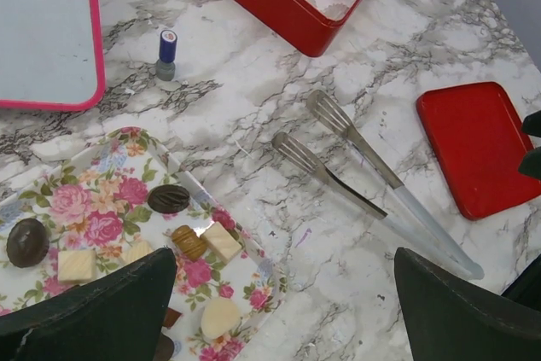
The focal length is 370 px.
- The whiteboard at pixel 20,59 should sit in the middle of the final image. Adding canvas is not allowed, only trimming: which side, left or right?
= right
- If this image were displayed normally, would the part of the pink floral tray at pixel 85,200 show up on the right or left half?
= left
